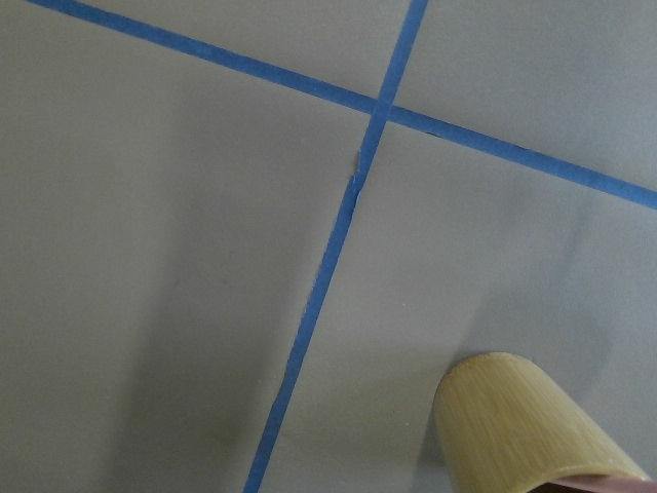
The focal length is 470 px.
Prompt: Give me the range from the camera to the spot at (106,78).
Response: 30.7 centimetres

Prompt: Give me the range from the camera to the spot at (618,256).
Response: 29.7 centimetres

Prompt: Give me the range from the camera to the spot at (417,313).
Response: 30.9 centimetres

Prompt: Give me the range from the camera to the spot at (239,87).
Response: 30.3 centimetres

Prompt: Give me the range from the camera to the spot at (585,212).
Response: 29.5 centimetres

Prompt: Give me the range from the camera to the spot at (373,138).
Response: 30.0 centimetres

